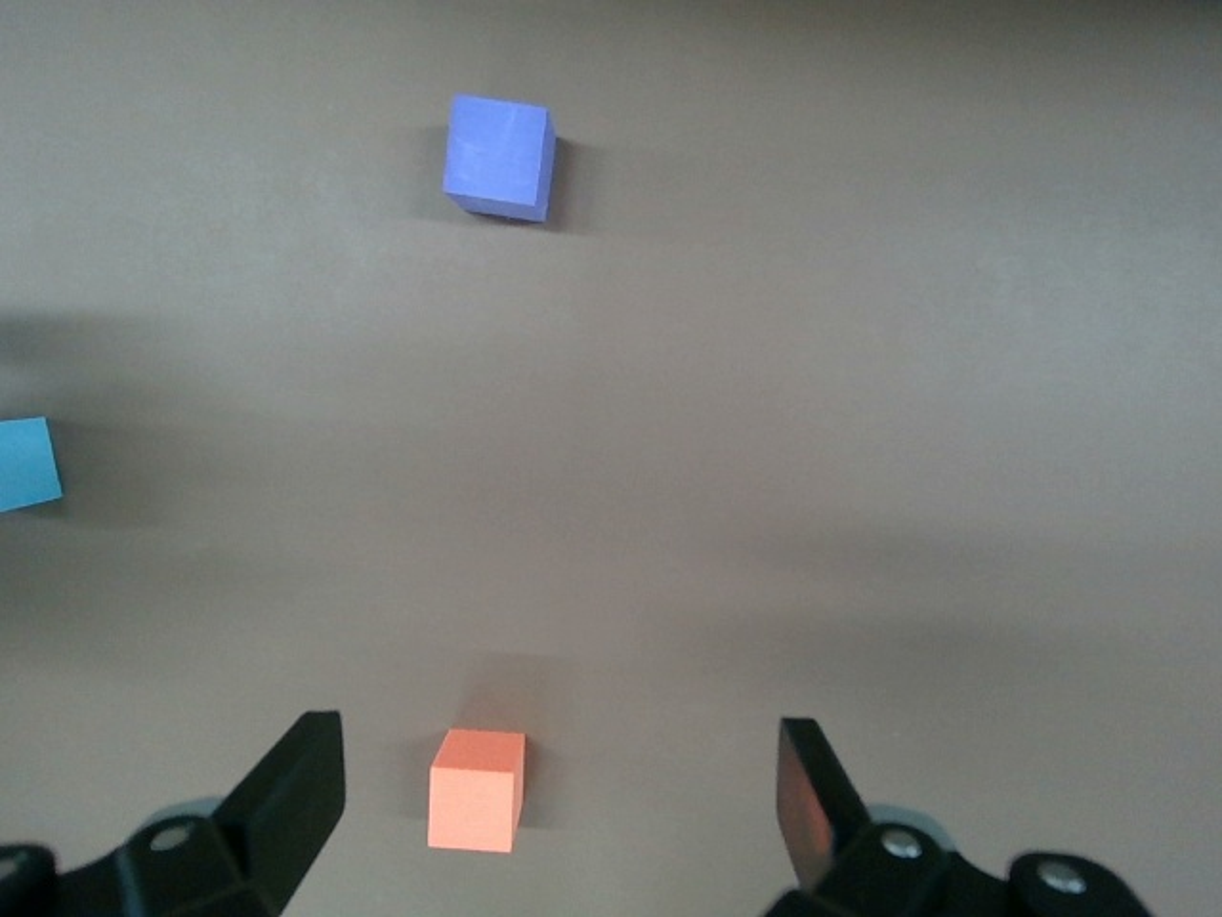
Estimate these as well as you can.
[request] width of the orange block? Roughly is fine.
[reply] 69 mm
